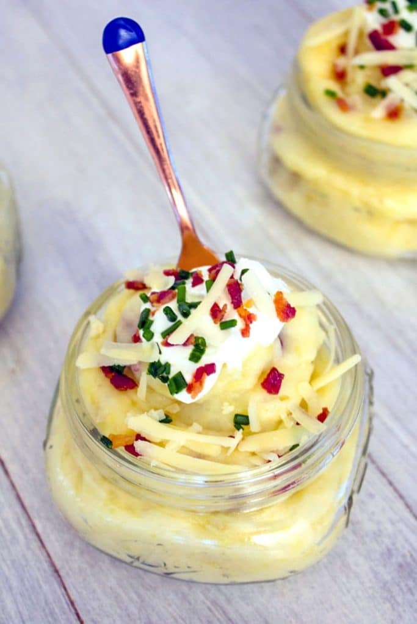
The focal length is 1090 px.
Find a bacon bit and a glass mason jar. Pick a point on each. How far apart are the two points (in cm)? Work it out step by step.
Bacon bit: at (119, 379), depth ≈ 30.8 cm
Glass mason jar: at (210, 504), depth ≈ 29.6 cm
Difference across the image ≈ 4.2 cm
Depth difference = 30.8 - 29.6 = 1.2 cm
Straight-line distance = √(difference across the image² + depth difference²) = √(4.2² + 1.2²) = 4.4 cm
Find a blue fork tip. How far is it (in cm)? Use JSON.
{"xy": [121, 34], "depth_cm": 31.3}
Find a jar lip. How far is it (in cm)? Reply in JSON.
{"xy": [245, 475], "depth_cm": 29.3}
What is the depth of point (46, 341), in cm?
38.4
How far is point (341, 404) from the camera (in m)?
0.31
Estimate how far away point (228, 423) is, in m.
0.30
